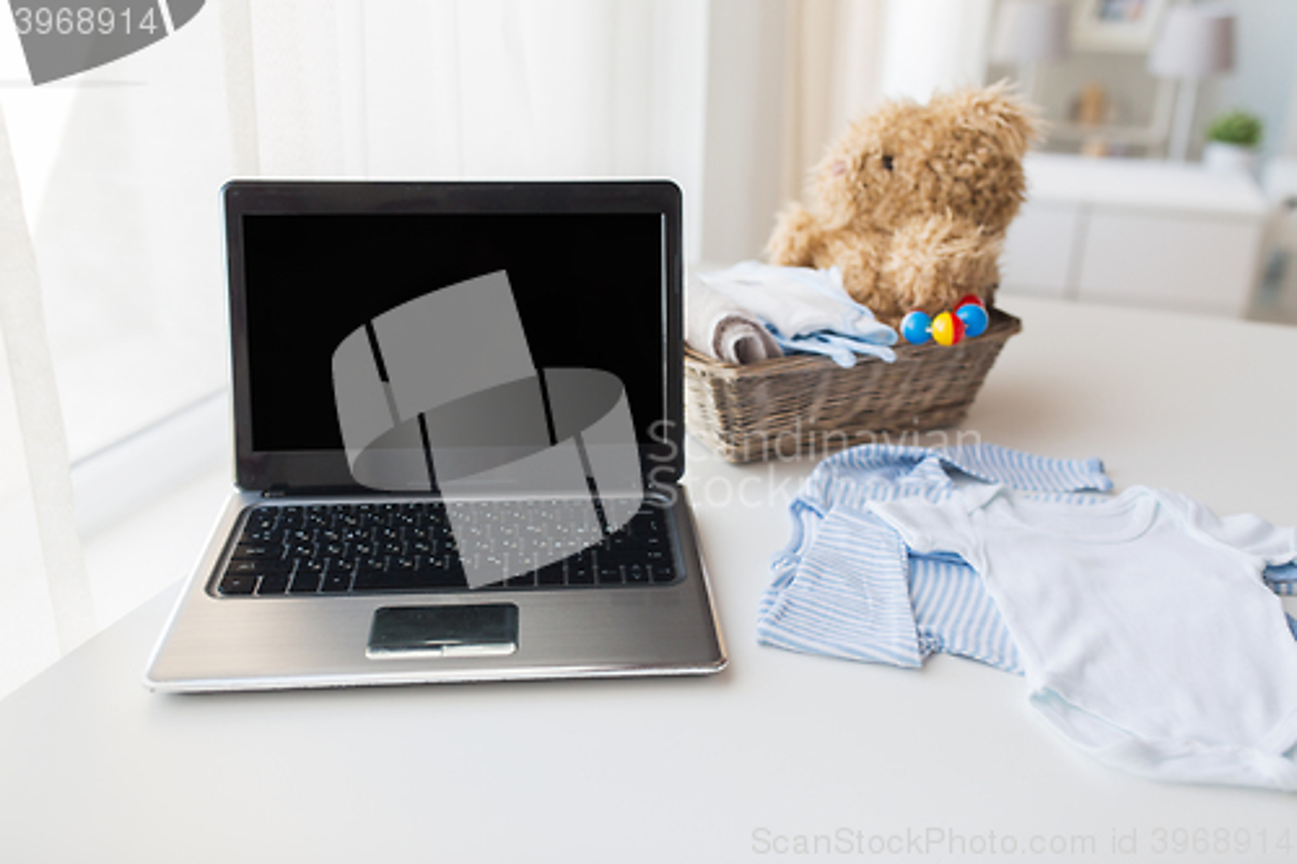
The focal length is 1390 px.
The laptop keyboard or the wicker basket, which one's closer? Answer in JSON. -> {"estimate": "laptop keyboard"}
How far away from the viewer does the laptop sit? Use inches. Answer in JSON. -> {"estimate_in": 37.8}
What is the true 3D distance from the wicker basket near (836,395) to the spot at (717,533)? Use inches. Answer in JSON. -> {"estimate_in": 6.6}
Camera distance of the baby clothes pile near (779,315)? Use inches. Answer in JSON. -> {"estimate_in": 42.4}
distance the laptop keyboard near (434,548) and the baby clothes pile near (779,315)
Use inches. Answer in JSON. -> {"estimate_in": 13.4}
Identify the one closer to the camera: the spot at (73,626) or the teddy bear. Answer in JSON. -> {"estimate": "spot at (73,626)"}
